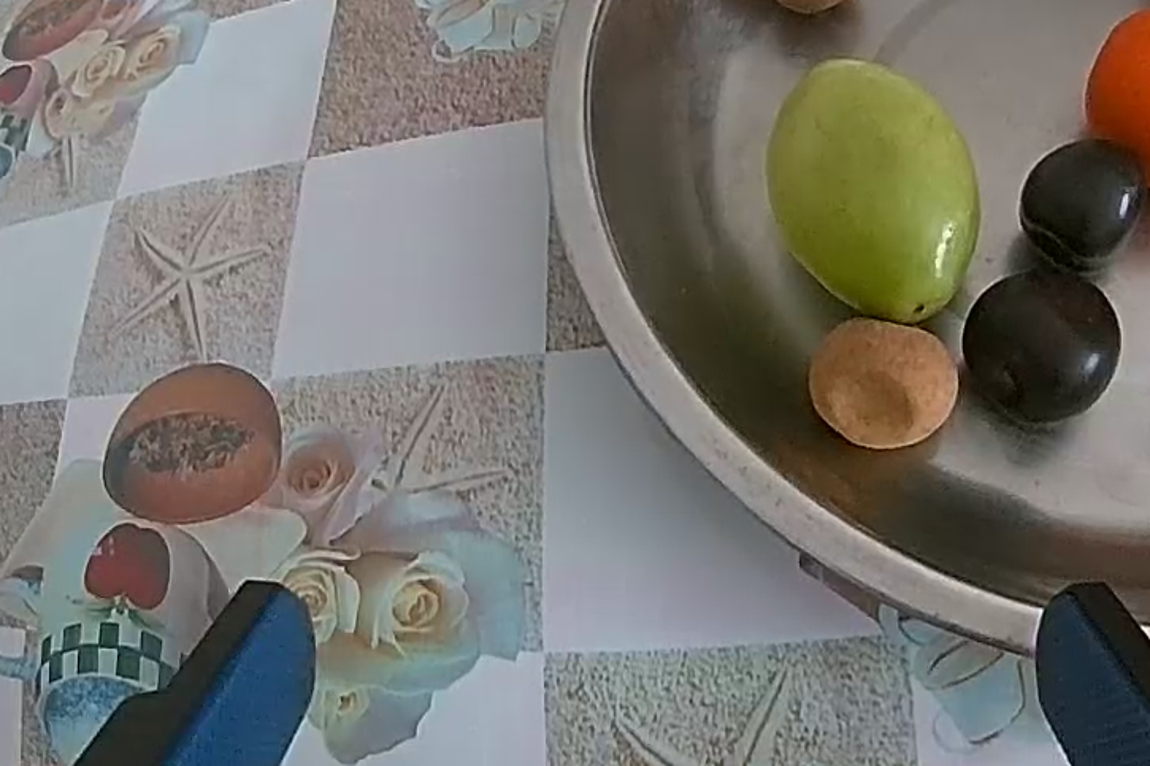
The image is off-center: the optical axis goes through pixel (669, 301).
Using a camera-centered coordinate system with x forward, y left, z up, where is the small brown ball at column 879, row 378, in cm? (16.4, -3.6, -0.9)
